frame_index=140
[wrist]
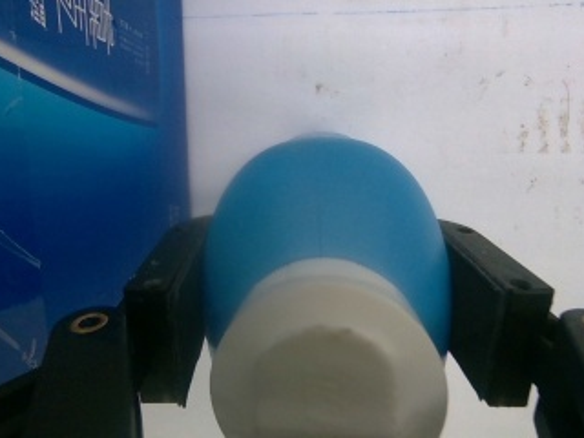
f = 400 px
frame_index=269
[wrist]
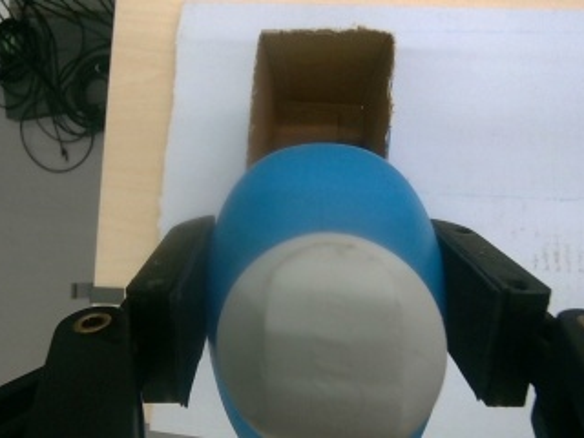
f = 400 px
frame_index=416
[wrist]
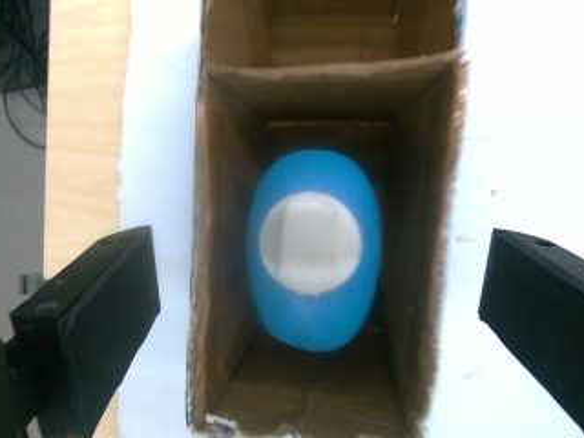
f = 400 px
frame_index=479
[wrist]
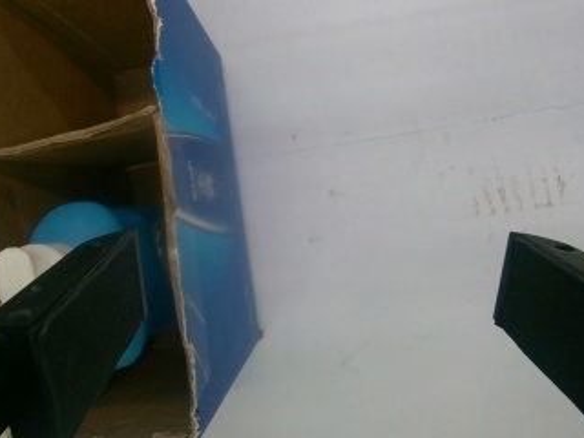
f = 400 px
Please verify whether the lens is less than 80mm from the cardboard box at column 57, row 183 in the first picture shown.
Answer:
No.
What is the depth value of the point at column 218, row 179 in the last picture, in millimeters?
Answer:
254mm.
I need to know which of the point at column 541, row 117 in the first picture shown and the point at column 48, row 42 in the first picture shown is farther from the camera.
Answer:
The point at column 541, row 117 in the first picture shown.
